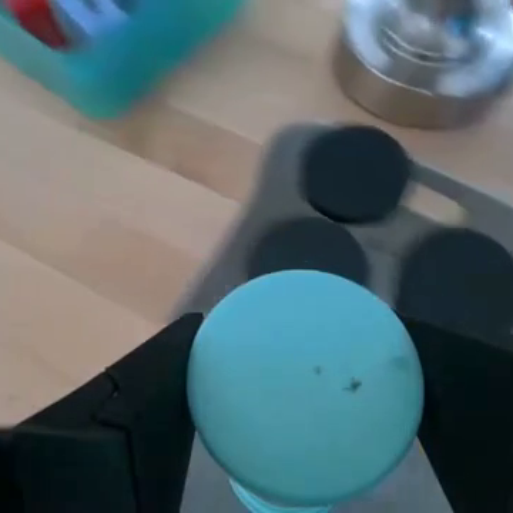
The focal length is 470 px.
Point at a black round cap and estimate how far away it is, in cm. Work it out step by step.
Pixel: (355, 158)
Opposite edges: (302, 174), (409, 174)
Apparent size = 409 - 302 = 107 px
Real size ≈ 4.4 cm
Distance from the camera = focal length × real size / apparent size = 470 × 4.4 / 107 = 19.3 cm
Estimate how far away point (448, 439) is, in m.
0.08
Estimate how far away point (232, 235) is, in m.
0.23
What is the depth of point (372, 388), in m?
0.08
